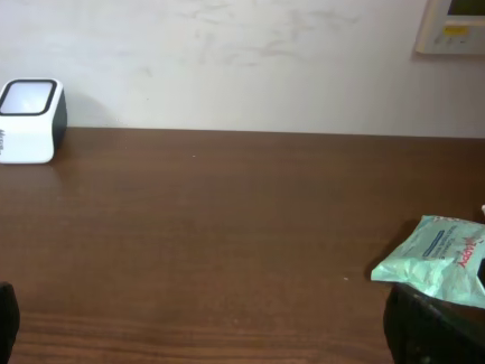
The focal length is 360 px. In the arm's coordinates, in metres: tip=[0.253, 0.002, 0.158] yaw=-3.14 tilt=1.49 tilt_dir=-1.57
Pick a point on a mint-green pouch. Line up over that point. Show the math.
Mint-green pouch: pixel (436, 261)
Spot straight below the gripper: below the picture
Gap right in the picture: about 0.202 m
Gap up in the picture: about 0.163 m
Picture right, in the arm's axes = (cos(yaw), sin(yaw)) = (cos(-3.14), sin(-3.14)) = (-1.000, -0.002)
Picture up, in the arm's axes = (-sin(yaw), cos(yaw)) = (0.002, -1.000)
Move = gap right * picture right + gap up * picture up = 0.202 * (-1.000, -0.002) + 0.163 * (0.002, -1.000) = (-0.202, -0.163) m
Goal = tip + move = (0.253, 0.002) + (-0.202, -0.163) = (0.051, -0.161) m
Length of the move = sqrt((-0.202)^2 + (-0.163)^2) = 0.260 m
Lined up already (within 0.02 m)? 0.260 >= 0.02, so no
